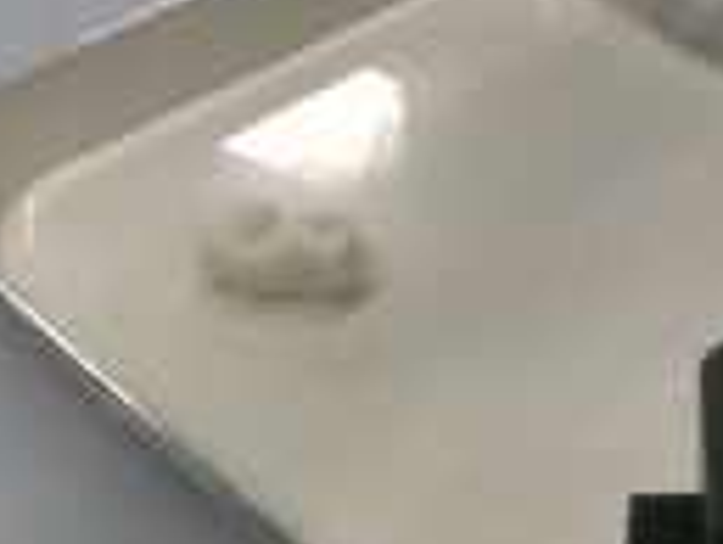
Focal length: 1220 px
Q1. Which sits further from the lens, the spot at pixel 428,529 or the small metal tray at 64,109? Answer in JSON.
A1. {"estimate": "small metal tray at 64,109"}

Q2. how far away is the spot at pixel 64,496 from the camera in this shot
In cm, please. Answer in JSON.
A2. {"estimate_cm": 19.0}

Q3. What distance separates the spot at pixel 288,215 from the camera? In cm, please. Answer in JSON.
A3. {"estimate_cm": 21.2}

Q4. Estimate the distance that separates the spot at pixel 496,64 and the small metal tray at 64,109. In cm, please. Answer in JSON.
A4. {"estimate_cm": 8.2}

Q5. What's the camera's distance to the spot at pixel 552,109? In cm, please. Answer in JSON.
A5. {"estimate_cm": 24.4}

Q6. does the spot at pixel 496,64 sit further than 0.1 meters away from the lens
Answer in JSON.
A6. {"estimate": true}

